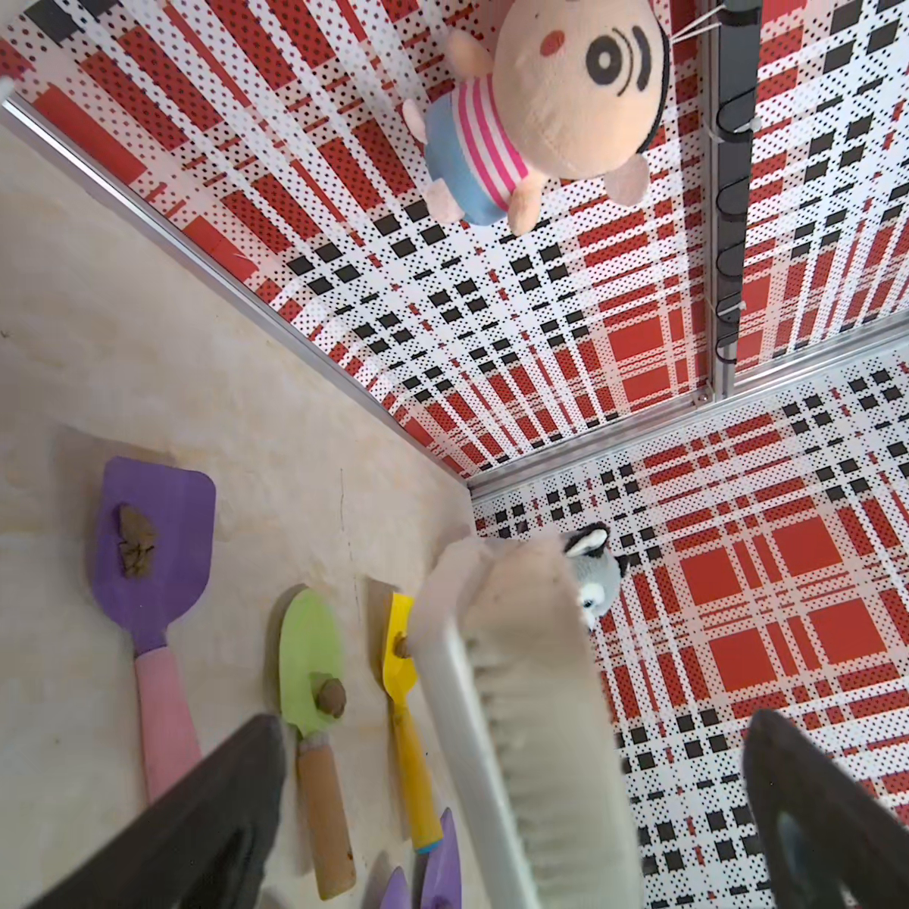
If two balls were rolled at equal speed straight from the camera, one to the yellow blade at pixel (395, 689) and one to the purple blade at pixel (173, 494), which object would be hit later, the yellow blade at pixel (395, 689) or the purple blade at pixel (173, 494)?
The yellow blade
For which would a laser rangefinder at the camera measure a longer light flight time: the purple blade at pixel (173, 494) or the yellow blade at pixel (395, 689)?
The yellow blade
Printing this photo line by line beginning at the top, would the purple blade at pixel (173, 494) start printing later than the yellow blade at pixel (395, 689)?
No
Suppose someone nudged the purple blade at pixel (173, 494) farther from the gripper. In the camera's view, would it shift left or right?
Left
